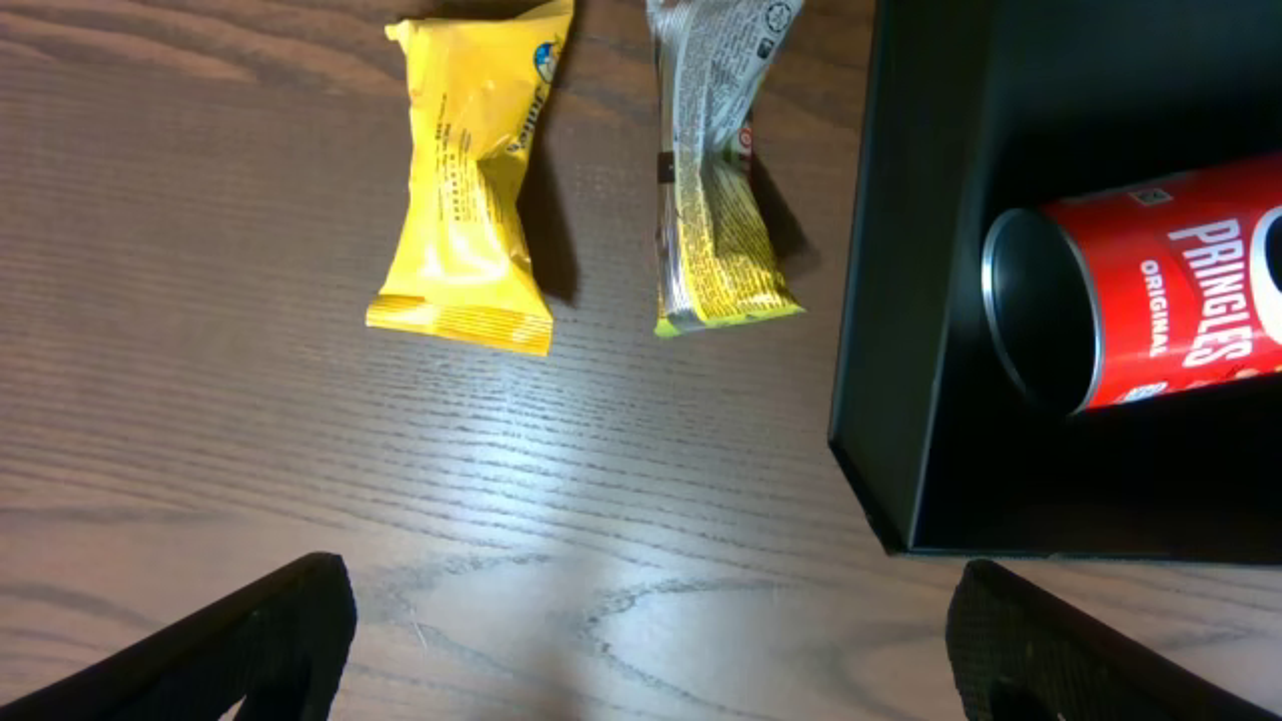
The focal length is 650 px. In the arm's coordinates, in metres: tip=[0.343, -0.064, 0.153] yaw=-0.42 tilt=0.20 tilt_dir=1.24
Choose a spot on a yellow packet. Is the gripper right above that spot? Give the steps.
Yellow packet: pixel (461, 291)
Where the gripper would land: (652, 342)
Gap right in the image ~ -0.064 m
Gap up in the image ~ 0.024 m
Image right, in the arm's axes = (cos(yaw), sin(yaw)) = (cos(-0.42), sin(-0.42)) = (0.913, -0.408)
Image up, in the arm's axes = (-sin(yaw), cos(yaw)) = (0.408, 0.913)
Move = gap right * image right + gap up * image up = -0.064 * (0.913, -0.408) + 0.024 * (0.408, 0.913) = (-0.049, 0.048) m
Target = tip + move = (0.343, -0.064) + (-0.049, 0.048) = (0.294, -0.016) m
Length of the move = sqrt((-0.049)**2 + 0.048**2) = 0.069 m
Lined up (within 0.02 m)? 0.069 >= 0.02, so no
